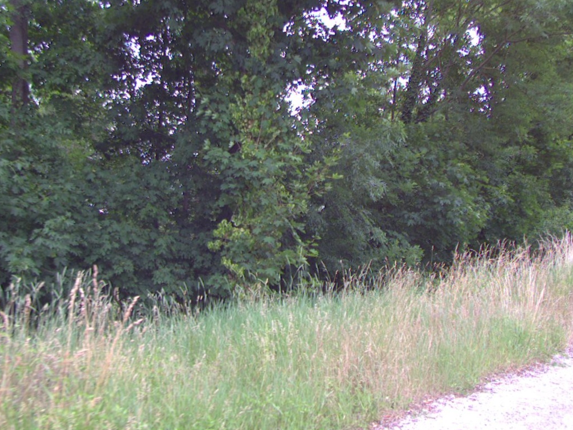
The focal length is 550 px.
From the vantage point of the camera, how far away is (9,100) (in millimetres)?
7997

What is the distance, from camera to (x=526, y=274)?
31.4ft

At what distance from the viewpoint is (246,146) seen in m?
8.15

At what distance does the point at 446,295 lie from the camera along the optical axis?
22.5ft

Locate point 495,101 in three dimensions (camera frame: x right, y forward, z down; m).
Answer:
(5.61, 16.02, -2.97)

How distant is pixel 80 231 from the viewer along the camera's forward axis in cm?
907

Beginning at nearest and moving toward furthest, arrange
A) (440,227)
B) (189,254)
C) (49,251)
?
(49,251) < (189,254) < (440,227)

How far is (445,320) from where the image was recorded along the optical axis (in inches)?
233

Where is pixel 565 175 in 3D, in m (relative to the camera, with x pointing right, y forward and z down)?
(11.65, 25.10, -1.57)

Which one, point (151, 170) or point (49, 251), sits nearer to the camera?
point (49, 251)

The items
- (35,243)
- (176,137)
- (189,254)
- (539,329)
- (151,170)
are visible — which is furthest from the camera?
(189,254)

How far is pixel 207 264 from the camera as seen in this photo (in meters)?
10.6

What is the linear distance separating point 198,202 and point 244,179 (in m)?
2.58

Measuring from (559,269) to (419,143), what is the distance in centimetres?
491

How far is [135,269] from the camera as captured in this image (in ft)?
34.5

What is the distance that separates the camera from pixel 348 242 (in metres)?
13.0

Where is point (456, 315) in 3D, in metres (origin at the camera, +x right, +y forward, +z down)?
(1.80, 6.17, 1.05)

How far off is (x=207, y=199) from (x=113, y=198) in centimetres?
183

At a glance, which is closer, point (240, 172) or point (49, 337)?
point (240, 172)

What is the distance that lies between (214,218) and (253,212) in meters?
3.36

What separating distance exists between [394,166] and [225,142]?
24.0ft

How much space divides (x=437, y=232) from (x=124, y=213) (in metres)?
9.27
